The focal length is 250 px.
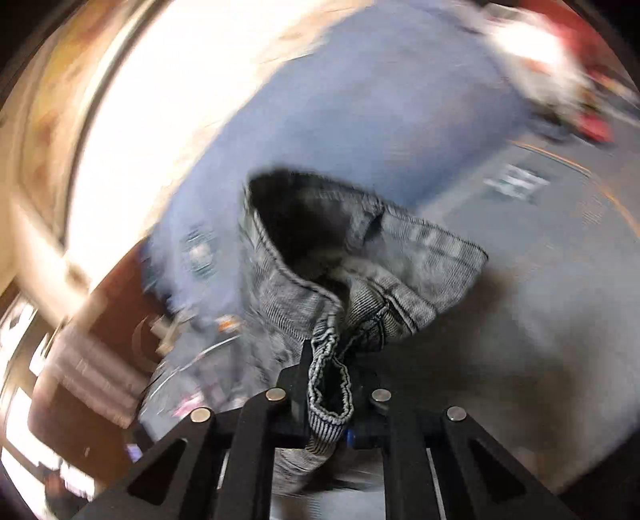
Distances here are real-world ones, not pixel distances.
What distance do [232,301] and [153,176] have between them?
1.651 feet

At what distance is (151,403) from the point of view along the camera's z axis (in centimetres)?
48.3

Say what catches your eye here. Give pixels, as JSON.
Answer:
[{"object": "sheet", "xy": [540, 300]}]

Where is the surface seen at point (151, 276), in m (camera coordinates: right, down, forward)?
(-0.641, -0.009, 0.753)

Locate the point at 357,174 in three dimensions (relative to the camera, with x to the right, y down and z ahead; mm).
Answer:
(64, -198, 438)

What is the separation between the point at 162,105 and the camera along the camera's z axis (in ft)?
1.579

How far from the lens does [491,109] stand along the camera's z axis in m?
0.305

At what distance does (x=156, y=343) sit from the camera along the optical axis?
2.209 feet

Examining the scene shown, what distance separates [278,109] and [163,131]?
0.429m

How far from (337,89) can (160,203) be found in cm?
66.0

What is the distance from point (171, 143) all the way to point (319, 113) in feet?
1.593

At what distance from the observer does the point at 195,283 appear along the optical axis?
649 mm

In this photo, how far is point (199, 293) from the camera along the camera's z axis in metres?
0.663

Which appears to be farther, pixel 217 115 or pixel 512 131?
pixel 217 115

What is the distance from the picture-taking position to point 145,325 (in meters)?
0.670

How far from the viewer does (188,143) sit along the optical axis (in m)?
0.557

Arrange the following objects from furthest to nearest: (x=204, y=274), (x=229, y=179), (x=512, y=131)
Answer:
(x=204, y=274)
(x=229, y=179)
(x=512, y=131)

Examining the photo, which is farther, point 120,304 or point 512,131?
point 120,304
